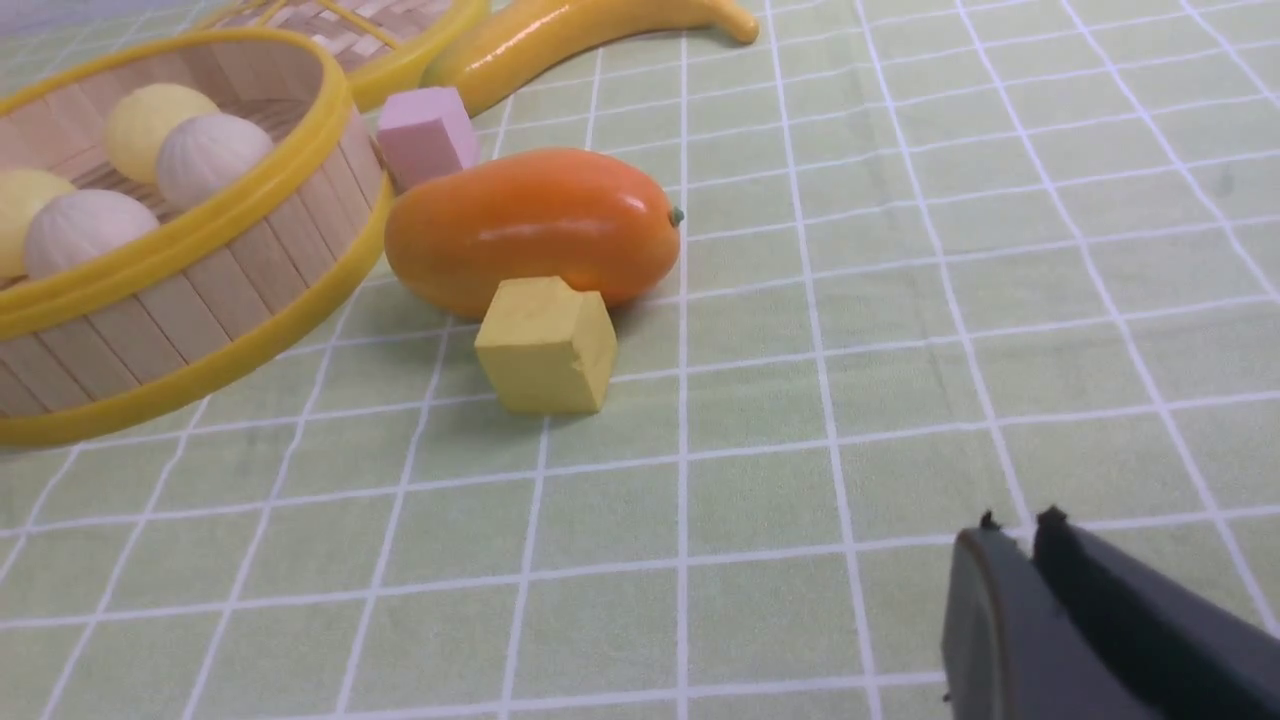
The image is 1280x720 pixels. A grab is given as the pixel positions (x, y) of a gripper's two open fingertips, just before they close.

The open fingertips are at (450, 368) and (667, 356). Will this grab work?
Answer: Yes

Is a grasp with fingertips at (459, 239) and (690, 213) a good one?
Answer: No

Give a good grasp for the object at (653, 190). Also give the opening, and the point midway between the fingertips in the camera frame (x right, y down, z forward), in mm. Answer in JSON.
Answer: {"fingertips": [[424, 336], [676, 300]], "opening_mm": 88, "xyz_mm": [-38, -19, 306]}

